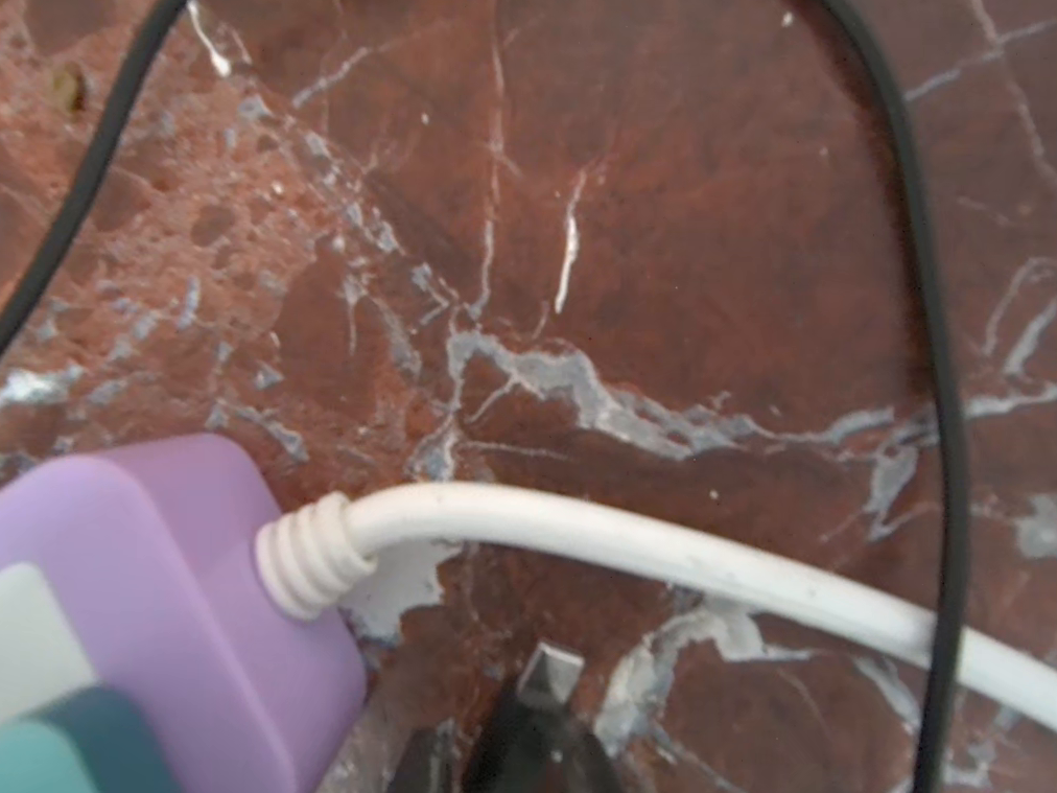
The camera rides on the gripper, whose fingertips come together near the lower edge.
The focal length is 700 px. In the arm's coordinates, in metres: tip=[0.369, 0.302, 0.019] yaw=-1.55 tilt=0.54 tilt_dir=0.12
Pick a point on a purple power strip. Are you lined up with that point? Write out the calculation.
Purple power strip: at (135, 526)
Spot straight below the gripper: (505, 730)
Offset right in the image ≈ -0.039 m
Offset up in the image ≈ 0.032 m
Image right, in the arm's axes = (cos(yaw), sin(yaw)) = (cos(-1.55), sin(-1.55)) = (0.021, -1.000)
Image up, in the arm's axes = (-sin(yaw), cos(yaw)) = (1.000, 0.021)
Move = offset right · image right + offset up · image up = -0.039 · (0.021, -1.000) + 0.032 · (1.000, 0.021) = (0.031, 0.040) m
Goal = tip + move = (0.369, 0.302) + (0.031, 0.040) = (0.400, 0.342) m
Distance to move = √(0.031² + 0.040²) = 0.051 m
Lined up (within 0.02 m)? 0.051 ≥ 0.02, so no
